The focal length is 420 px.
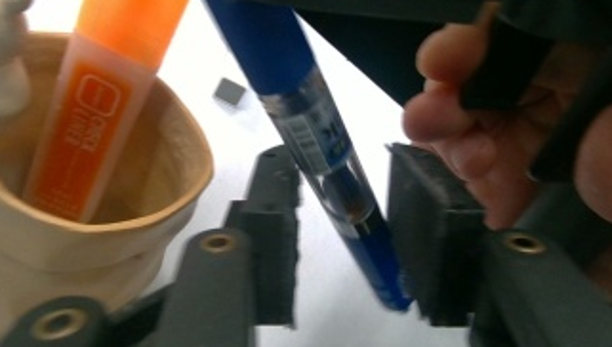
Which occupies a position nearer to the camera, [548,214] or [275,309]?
[275,309]

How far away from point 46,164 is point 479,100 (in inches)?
5.55

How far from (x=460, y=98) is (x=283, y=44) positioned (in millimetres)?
61

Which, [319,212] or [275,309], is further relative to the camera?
[319,212]

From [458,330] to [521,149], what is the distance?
0.17 meters

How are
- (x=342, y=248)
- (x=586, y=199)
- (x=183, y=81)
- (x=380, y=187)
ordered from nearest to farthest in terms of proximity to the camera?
(x=586, y=199) → (x=342, y=248) → (x=183, y=81) → (x=380, y=187)

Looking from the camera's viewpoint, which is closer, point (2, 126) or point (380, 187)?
point (2, 126)

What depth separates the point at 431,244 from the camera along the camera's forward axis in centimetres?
7.8

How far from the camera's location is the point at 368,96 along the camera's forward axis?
1.417 ft

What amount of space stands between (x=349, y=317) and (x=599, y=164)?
0.558 ft

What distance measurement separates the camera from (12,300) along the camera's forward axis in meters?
0.11

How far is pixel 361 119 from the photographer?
0.39 metres

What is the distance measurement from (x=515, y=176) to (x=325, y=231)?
139 mm

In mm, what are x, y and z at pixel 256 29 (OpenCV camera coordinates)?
(-8, -23, 65)

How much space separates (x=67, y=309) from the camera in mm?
60

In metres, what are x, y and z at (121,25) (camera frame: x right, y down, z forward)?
(-0.052, -0.042, 0.116)

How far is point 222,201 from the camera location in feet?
0.75

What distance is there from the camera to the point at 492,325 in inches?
2.80

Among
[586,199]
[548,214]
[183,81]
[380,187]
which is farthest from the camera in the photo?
[380,187]

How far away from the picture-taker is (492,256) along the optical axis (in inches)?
2.64

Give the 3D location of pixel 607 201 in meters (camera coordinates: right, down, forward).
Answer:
(0.053, 0.005, 0.073)

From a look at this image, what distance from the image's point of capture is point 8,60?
3.97 inches

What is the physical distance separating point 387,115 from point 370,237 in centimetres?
35.0
